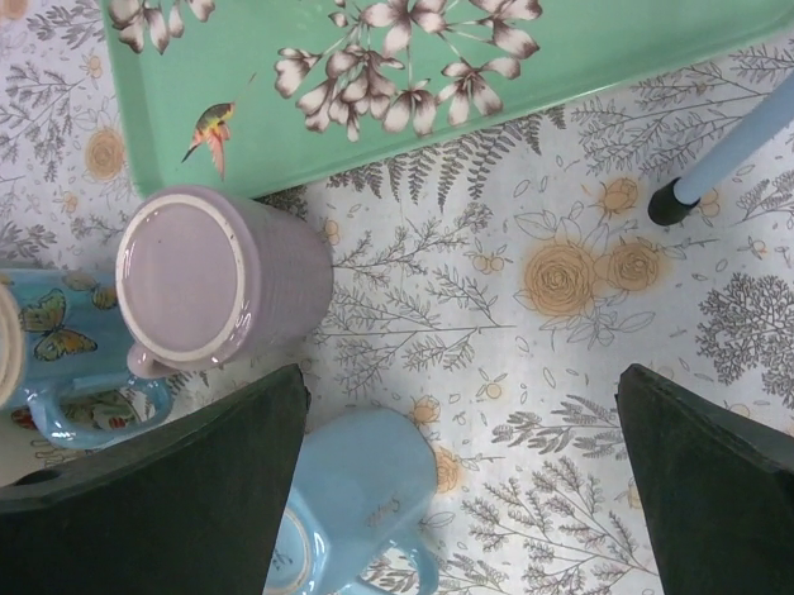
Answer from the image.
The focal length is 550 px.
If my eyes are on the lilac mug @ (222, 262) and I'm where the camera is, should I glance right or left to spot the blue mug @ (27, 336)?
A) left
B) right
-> A)
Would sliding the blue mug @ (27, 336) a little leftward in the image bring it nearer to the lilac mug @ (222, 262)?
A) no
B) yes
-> A)
